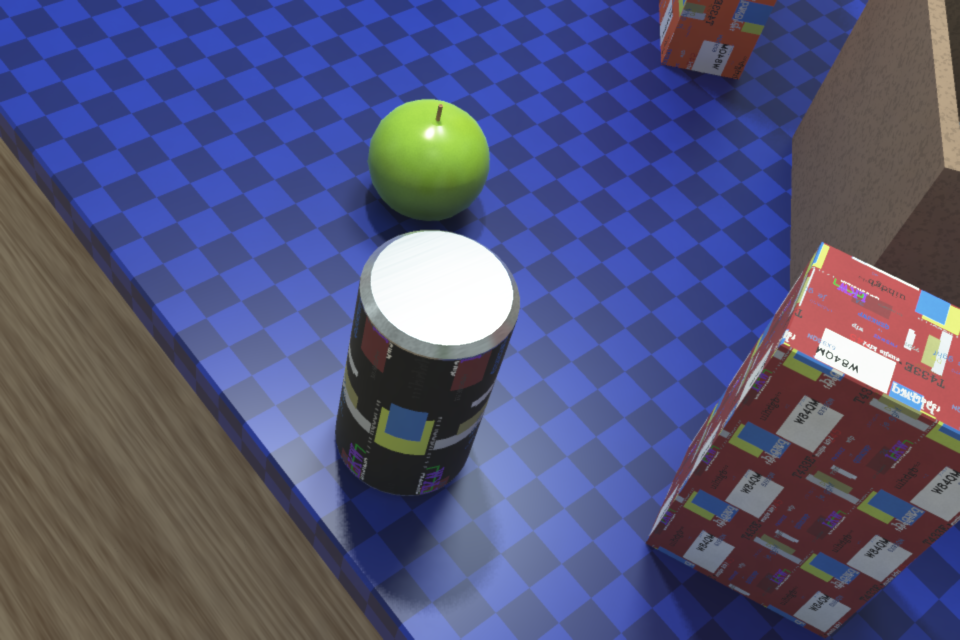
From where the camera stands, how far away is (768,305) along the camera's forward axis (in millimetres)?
661

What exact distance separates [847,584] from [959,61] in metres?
0.34

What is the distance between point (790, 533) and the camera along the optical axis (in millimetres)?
498

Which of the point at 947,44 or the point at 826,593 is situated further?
the point at 947,44

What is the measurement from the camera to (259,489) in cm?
127.0

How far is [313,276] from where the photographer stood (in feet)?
2.01

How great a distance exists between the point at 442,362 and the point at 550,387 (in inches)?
6.11

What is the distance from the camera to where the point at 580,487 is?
56.6 cm

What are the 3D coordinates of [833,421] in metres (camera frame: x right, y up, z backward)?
(0.134, -0.038, -0.438)

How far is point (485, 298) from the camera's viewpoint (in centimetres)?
46.8

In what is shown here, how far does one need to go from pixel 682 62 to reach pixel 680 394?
0.26 meters

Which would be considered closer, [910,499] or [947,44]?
[910,499]

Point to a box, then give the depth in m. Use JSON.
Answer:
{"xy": [826, 448], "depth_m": 0.450}

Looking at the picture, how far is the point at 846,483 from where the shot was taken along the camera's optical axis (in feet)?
1.51

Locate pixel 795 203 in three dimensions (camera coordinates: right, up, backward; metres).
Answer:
(0.192, 0.071, -0.706)

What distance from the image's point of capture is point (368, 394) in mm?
489

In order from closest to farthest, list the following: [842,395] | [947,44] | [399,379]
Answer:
1. [842,395]
2. [399,379]
3. [947,44]

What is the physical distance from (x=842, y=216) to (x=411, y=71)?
0.28 m
